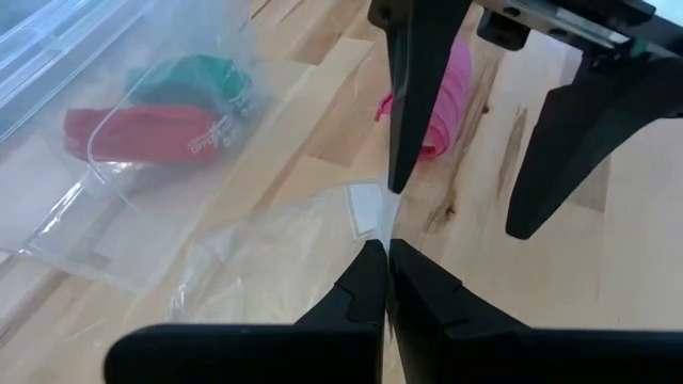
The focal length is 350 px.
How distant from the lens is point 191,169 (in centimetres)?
29.2

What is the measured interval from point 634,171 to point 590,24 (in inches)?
6.72

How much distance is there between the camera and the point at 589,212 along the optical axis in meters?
0.233

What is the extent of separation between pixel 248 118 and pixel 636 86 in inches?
10.77

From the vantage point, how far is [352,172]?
27.7cm

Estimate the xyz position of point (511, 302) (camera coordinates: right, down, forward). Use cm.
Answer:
(10.2, 6.5, 20.8)

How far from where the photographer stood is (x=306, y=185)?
276mm

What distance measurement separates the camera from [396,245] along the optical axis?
0.098 m

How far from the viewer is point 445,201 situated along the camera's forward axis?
0.252 m

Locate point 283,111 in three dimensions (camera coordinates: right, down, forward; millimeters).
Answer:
(-58, -80, 326)

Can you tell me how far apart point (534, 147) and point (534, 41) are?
248 millimetres

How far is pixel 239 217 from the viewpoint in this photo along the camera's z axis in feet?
0.878

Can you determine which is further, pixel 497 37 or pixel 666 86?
pixel 497 37

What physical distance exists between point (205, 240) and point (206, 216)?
22 mm

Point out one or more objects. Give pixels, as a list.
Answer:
- crumpled clear plastic wrapper (267, 256)

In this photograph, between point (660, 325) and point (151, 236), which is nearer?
point (660, 325)

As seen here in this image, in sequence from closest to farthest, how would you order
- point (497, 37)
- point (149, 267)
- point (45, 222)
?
1. point (497, 37)
2. point (149, 267)
3. point (45, 222)

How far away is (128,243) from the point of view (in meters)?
0.267
